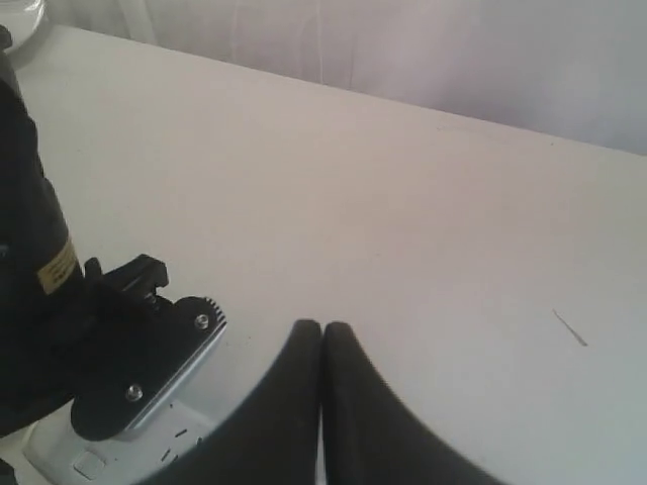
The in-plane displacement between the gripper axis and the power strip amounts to 15.3 centimeters to the left and 17.3 centimeters down.
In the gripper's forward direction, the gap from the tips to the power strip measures 13.6 centimeters.
